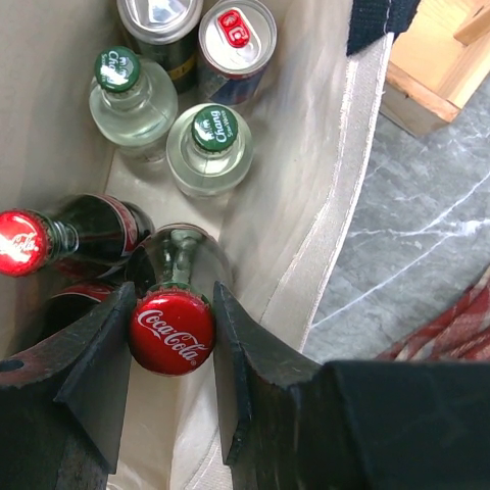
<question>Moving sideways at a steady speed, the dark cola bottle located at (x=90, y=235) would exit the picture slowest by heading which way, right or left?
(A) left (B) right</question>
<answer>B</answer>
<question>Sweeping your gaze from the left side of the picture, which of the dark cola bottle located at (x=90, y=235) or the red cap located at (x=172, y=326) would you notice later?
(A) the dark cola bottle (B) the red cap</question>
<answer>B</answer>
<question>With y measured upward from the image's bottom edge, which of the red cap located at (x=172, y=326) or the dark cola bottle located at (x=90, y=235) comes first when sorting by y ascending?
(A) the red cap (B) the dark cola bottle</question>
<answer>A</answer>
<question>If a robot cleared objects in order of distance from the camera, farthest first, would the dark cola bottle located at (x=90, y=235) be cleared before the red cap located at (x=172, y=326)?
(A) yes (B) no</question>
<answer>A</answer>
